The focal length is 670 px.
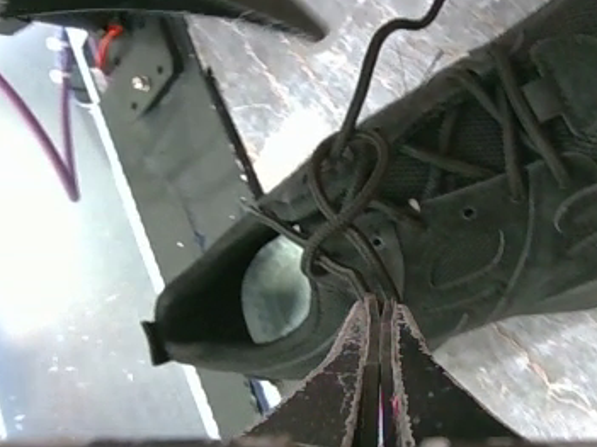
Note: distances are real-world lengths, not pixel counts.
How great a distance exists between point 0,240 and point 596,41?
2.101ft

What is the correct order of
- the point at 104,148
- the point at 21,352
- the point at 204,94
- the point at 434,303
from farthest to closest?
1. the point at 21,352
2. the point at 104,148
3. the point at 204,94
4. the point at 434,303

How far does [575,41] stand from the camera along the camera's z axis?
0.185 metres

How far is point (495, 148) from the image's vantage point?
19.9 centimetres

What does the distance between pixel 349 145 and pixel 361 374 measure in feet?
0.420

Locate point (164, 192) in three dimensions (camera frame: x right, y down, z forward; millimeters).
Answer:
(-91, -21, 479)

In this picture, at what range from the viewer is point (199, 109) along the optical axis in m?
0.446

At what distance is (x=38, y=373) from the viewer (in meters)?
0.650

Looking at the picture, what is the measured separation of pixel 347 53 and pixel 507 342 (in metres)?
0.170

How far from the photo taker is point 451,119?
0.673 ft

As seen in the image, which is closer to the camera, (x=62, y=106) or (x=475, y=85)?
(x=475, y=85)

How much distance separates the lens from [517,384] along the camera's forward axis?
0.934 feet

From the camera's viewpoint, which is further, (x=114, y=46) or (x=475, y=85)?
(x=114, y=46)

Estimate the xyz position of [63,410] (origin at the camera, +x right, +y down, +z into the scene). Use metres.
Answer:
(-0.204, 0.165, 0.615)

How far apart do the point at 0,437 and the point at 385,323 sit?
27.81 inches

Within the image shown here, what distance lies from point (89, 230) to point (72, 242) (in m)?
0.033

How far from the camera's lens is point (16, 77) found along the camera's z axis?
25.62 inches

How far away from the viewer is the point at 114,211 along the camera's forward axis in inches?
20.86

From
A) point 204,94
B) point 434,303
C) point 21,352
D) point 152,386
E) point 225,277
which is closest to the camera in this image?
point 434,303

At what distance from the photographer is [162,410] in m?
0.495

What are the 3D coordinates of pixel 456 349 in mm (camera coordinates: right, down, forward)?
(75, 60, 309)

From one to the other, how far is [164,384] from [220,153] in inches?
6.93

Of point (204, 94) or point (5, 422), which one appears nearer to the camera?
point (204, 94)
